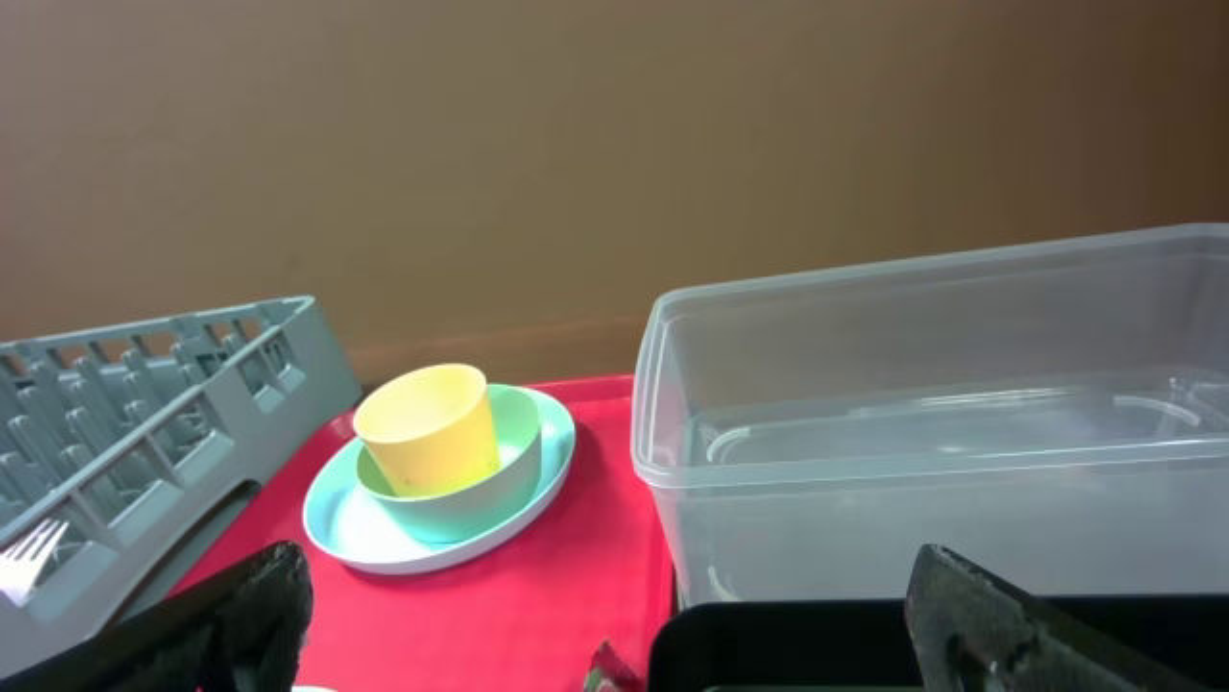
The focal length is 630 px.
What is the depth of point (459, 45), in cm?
54.6
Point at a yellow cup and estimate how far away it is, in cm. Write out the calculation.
Pixel: (425, 425)
Edges: (365, 444), (492, 419)
Apparent size = sqrt((492 - 365)**2 + (444 - 419)**2) = 129 px
True size ~ 6.7 cm
Distance = focal length * true size / apparent size = 630 * 6.7 / 129 = 32.7 cm
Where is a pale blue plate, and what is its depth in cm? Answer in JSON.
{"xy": [352, 529], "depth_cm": 39.7}
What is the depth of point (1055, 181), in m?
0.54
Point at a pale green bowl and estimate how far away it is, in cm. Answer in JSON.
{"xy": [446, 518], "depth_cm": 34.5}
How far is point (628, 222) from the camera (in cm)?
59.9
